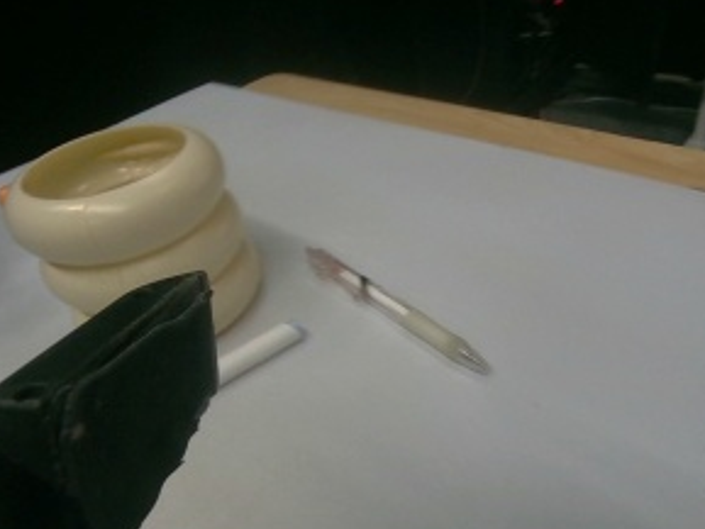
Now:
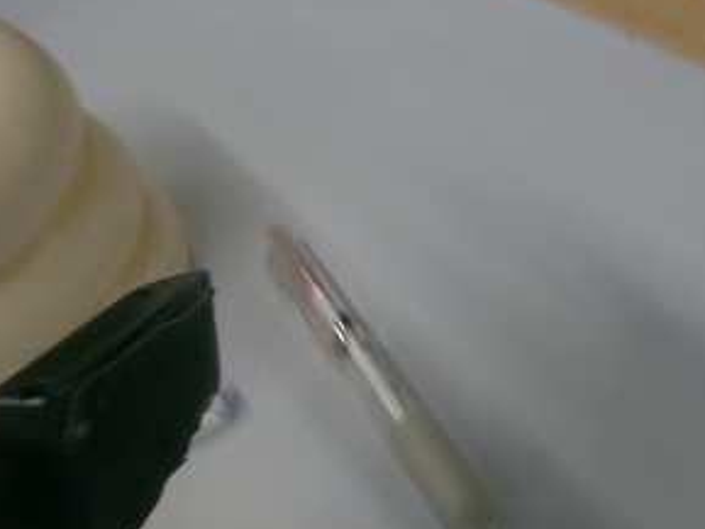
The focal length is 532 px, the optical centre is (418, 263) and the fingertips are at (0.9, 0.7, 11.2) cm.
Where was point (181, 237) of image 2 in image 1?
[257, 264]
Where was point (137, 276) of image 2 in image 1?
[227, 279]
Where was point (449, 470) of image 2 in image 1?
[437, 329]
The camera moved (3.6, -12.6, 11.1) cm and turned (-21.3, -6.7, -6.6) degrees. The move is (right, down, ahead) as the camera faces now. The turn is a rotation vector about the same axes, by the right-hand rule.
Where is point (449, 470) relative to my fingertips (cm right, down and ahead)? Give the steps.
In image 1: (437, 329)
Lens distortion: small
With the camera's turn undone = (437, 329) rotated by (21.3, 6.7, 6.6) degrees = (505, 134)
Disparity in y = 134 − 470 = -336 px
Pixels from centre = 134 − 263 = -129 px
Depth = (focal length × move down − pixels from centre × move ahead) / disparity = (532 × (-12.6) − (-129) × 11.1) / (-336) = (-6703.2 − (-1431.9)) / (-336) = -5271.3 / (-336) = 15.7 cm
Right of the camera = (x − centre x) × depth / focal length = (449 − 418) × 15.7 / 532 = 0.9 cm
Down from the camera = (y − centre y) × depth / focal length = (470 − 263) × 15.7 / 532 = 6.1 cm
Offset = (right, down, depth) − fingertips = (0.9, 6.1, 15.7) − (0.9, 0.7, 11.2) = (0.0, 5.4, 4.5) cm
Between the fingers? no
